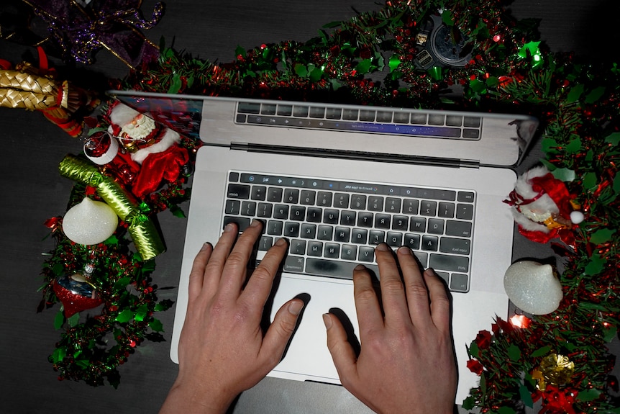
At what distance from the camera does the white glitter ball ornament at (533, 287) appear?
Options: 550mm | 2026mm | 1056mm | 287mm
550mm

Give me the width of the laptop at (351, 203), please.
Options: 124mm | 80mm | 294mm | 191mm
294mm

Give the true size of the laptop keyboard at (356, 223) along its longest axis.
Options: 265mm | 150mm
265mm

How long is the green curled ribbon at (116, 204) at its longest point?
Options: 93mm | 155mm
155mm

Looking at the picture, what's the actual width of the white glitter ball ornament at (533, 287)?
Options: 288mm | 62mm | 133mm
62mm

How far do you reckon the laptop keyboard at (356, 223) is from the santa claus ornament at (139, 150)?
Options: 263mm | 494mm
263mm

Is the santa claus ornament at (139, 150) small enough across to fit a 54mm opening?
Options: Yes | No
No

